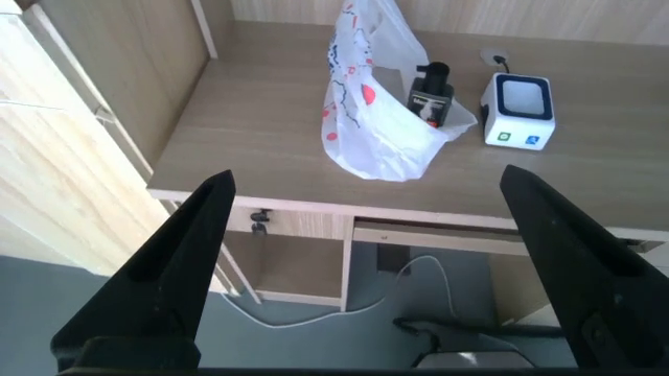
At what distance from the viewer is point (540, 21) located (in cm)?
70.4

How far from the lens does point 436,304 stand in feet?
3.644

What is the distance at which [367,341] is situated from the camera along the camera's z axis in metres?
1.051

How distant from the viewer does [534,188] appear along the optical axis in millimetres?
108

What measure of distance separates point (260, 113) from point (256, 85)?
77 mm

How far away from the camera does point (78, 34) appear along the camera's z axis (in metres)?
0.400

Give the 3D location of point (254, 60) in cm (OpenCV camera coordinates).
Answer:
(-15.7, -26.8, 68.7)

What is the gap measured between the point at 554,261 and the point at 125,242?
0.917 meters

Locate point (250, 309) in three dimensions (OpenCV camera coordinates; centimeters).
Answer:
(-26.5, 36.7, 110.6)

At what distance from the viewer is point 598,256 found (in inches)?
3.40

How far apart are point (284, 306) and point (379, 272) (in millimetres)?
331

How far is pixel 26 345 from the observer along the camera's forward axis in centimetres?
107.7

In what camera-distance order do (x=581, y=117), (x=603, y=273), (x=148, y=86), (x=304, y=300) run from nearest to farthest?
(x=603, y=273)
(x=148, y=86)
(x=581, y=117)
(x=304, y=300)

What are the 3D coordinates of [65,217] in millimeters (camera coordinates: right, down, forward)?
(-580, 49, 747)

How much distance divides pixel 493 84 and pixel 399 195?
0.251 m

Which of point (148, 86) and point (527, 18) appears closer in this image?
point (148, 86)

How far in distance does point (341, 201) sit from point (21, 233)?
97.6 centimetres

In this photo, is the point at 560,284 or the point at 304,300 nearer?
the point at 560,284

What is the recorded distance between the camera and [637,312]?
7.1cm

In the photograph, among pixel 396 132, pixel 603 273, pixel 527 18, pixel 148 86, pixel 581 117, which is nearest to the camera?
pixel 603 273

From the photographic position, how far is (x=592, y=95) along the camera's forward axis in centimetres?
64.8

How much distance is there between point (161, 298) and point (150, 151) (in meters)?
0.548

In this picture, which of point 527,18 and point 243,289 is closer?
point 527,18
